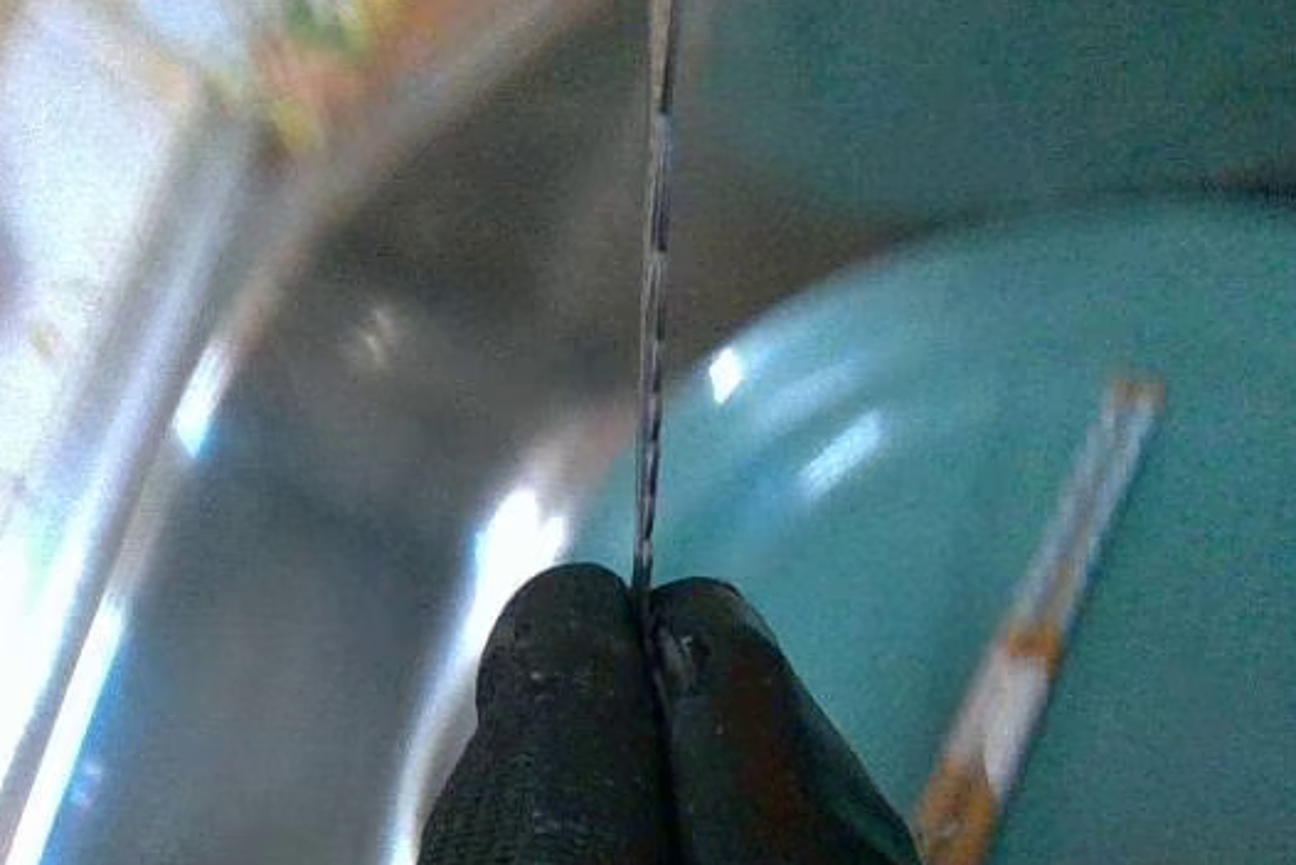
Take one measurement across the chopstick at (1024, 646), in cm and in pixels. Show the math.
Real size ≈ 1.4 cm
Edges: (993, 634), (1060, 660)
Size in the image = √((1060 - 993)² + (660 - 634)²) = 72 px
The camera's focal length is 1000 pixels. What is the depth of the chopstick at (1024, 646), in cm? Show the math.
Depth = focal length × real size / size in the image = 1000 × 1.4 / 72 = 19.4 cm
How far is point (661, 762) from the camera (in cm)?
7.1
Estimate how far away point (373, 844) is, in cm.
37.4
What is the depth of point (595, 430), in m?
0.39
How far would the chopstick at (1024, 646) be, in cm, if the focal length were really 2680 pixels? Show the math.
Depth = focal length × real size / size in the image = 2680 × 1.4 / 72 = 52.1 cm
